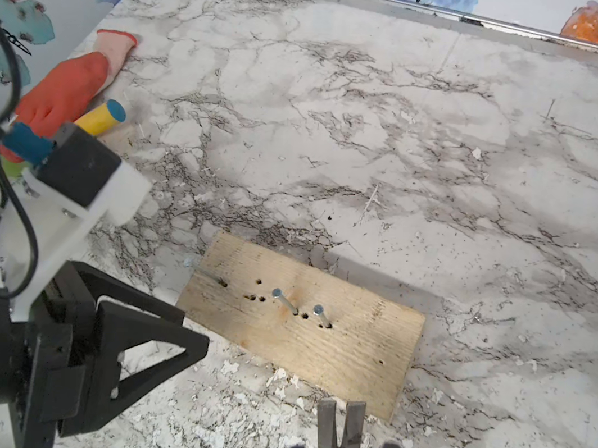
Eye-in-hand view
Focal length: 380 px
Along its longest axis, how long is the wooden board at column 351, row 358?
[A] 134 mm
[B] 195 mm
[B] 195 mm
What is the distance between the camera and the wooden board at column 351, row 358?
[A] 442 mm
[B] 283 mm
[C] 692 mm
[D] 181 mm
[B] 283 mm
